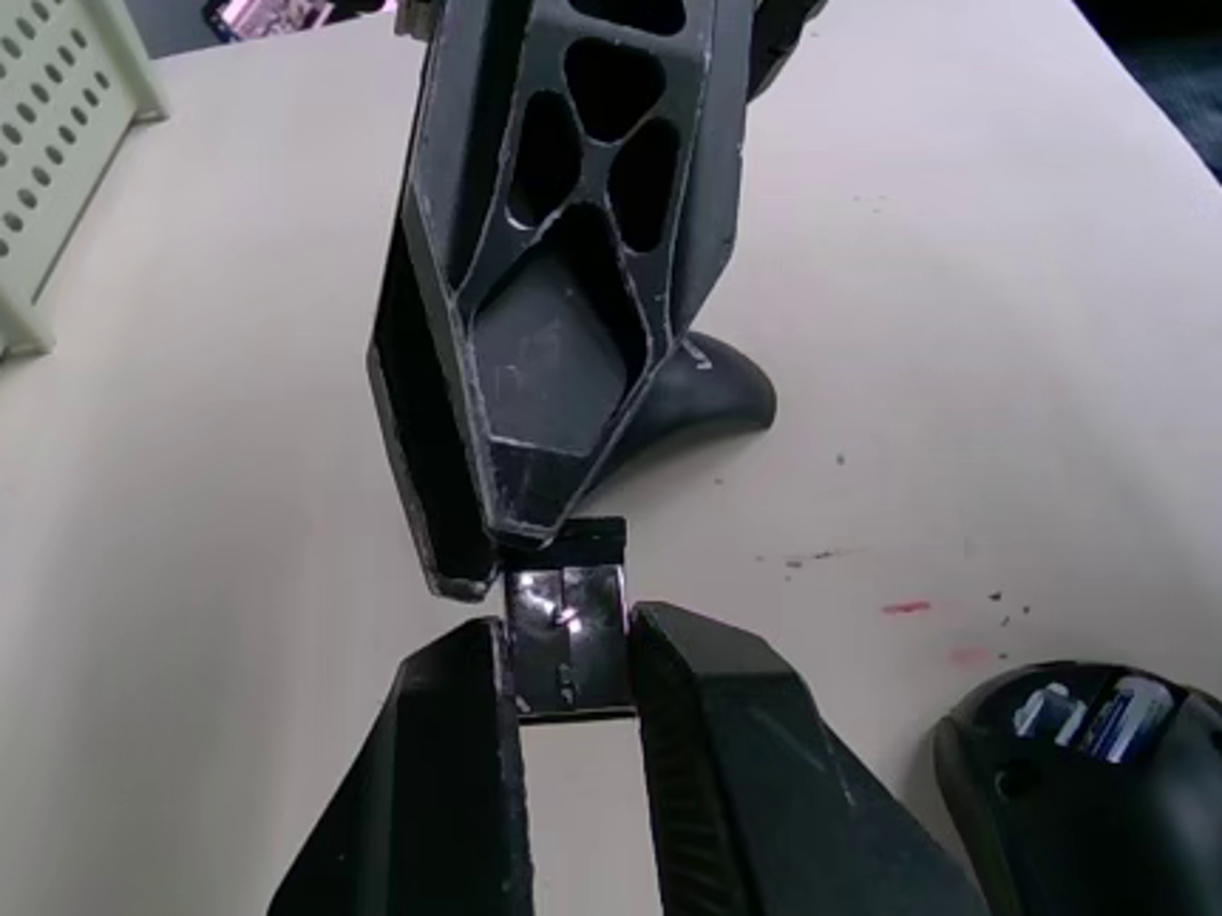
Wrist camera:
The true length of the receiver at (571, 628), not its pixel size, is 1.6 centimetres.
